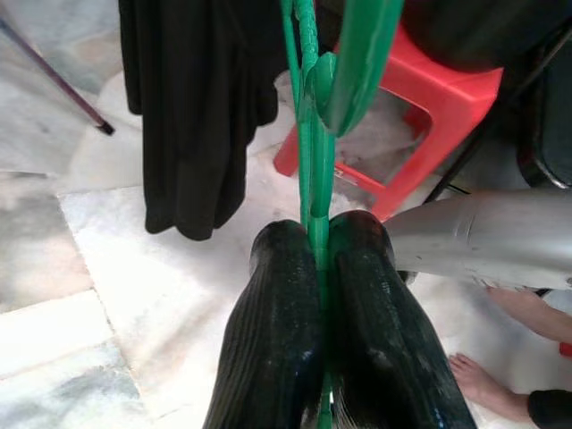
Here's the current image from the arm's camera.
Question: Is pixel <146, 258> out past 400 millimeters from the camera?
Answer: Yes.

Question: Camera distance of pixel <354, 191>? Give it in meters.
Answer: Approximately 0.971 meters.

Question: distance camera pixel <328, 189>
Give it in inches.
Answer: Approximately 3.6 inches.

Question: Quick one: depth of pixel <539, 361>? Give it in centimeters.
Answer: Approximately 93.1 centimeters.

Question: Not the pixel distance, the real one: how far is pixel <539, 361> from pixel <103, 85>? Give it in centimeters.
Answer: Approximately 132.1 centimeters.

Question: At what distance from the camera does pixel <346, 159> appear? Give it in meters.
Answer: Approximately 1.001 meters.

